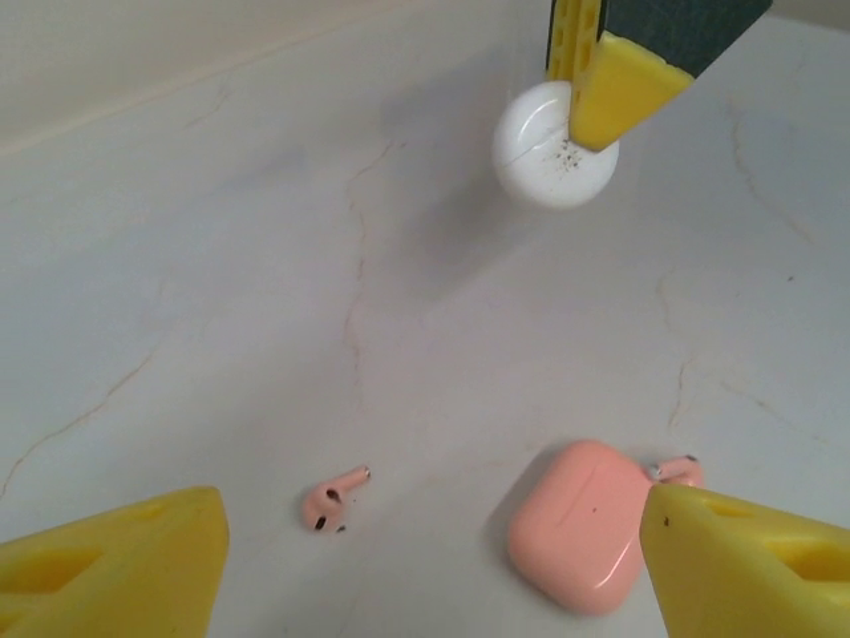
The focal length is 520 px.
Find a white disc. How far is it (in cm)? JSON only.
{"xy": [551, 148], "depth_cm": 19.4}
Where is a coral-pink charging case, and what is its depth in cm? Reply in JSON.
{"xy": [578, 525], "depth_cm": 18.1}
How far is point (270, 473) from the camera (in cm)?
22.3
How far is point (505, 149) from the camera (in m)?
0.194
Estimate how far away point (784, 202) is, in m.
0.324
